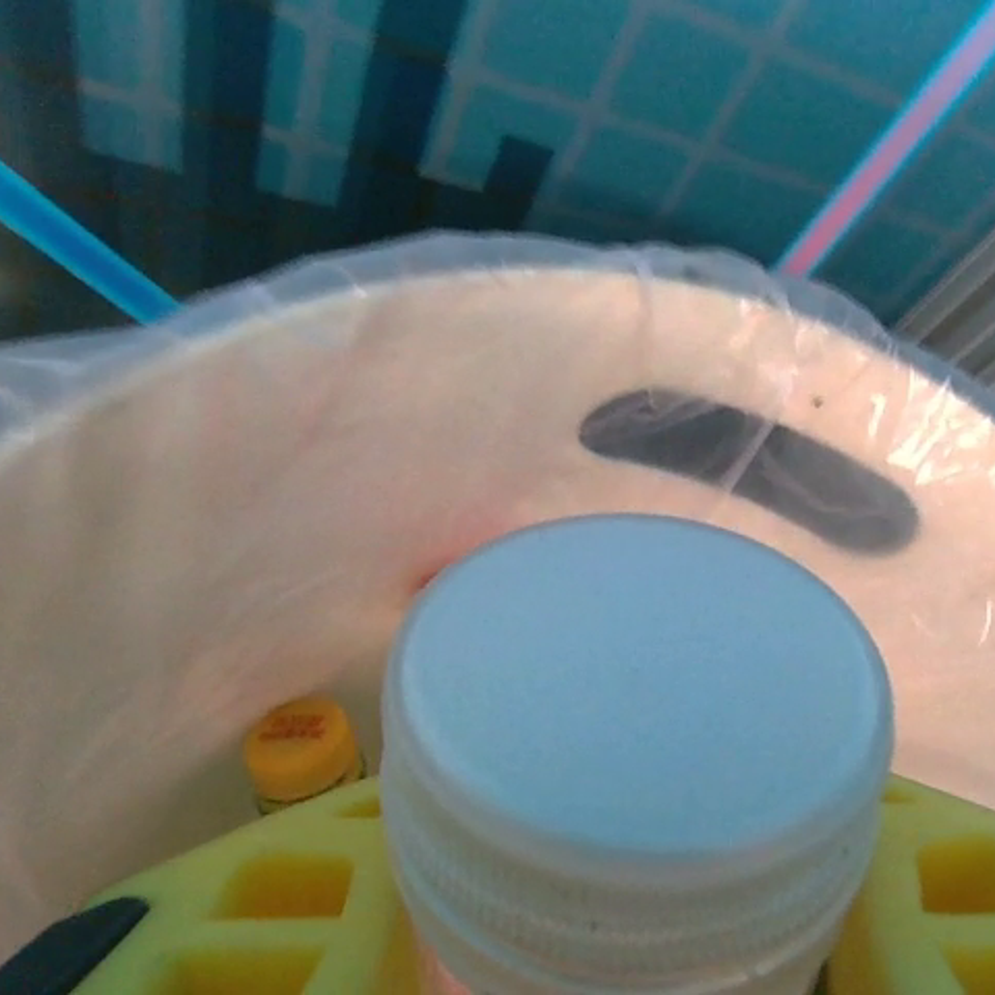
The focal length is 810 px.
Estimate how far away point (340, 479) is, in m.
0.153
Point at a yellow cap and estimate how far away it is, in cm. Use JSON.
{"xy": [301, 747], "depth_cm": 23.0}
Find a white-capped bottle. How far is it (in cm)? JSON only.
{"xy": [637, 716], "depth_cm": 5.9}
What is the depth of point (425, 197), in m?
0.250
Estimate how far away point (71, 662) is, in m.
0.114
